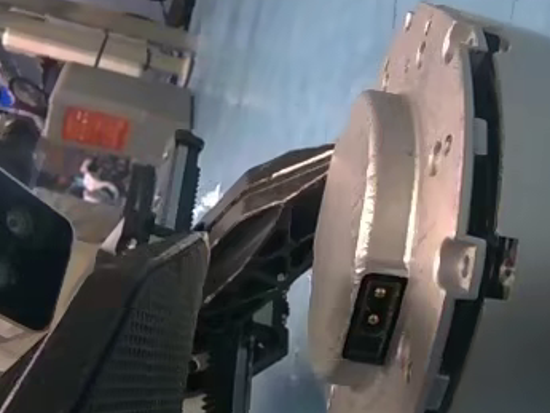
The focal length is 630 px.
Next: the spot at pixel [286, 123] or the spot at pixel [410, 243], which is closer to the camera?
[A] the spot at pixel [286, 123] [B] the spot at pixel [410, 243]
B
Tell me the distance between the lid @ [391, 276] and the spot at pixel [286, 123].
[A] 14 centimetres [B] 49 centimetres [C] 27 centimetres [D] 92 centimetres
C
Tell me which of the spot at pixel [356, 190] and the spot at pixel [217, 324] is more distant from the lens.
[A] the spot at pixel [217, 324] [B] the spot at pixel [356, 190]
A
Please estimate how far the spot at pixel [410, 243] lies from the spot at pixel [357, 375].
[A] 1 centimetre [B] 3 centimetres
B
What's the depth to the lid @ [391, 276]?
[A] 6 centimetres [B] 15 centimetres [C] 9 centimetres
C
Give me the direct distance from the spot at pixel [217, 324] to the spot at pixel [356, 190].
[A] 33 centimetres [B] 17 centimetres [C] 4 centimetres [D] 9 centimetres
D
